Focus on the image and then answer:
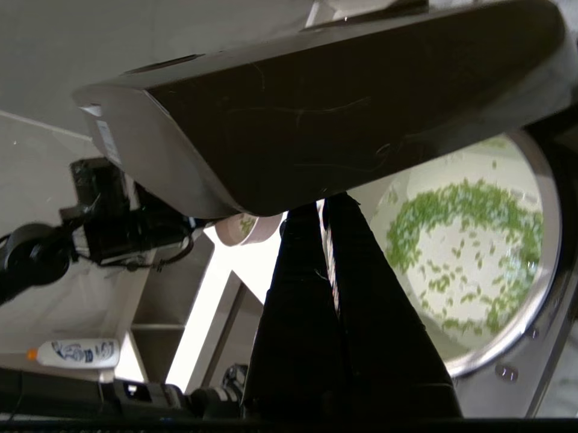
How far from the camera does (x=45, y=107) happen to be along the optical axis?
0.602m

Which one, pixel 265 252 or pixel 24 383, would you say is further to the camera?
pixel 265 252

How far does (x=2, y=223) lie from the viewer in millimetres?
1148

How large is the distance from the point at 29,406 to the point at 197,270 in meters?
0.908

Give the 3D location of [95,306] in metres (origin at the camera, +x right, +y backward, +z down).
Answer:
(-0.688, -1.376, 0.321)

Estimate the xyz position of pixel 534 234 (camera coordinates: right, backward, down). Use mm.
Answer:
(218, -338, 17)

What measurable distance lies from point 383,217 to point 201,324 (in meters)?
0.628

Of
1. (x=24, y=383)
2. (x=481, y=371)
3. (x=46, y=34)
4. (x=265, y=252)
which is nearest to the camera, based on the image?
(x=481, y=371)

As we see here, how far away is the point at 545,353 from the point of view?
231mm

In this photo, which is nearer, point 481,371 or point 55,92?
point 481,371

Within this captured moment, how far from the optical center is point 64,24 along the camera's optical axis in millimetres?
579

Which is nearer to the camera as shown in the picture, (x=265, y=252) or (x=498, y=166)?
(x=498, y=166)

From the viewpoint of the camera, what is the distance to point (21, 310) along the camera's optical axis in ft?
4.125

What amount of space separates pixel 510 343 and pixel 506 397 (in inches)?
1.35

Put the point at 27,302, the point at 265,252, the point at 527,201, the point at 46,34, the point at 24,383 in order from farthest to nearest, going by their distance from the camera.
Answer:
the point at 27,302 → the point at 265,252 → the point at 46,34 → the point at 24,383 → the point at 527,201

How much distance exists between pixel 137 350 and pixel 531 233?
1.286m

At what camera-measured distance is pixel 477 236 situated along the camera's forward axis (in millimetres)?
389

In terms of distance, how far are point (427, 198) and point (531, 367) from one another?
0.735 ft

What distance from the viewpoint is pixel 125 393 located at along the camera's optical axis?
570mm

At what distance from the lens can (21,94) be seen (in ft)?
1.910

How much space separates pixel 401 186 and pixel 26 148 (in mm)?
1091

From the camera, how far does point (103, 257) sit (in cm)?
49.0

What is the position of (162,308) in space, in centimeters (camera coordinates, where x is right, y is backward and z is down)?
(-45.4, -138.5, 33.2)
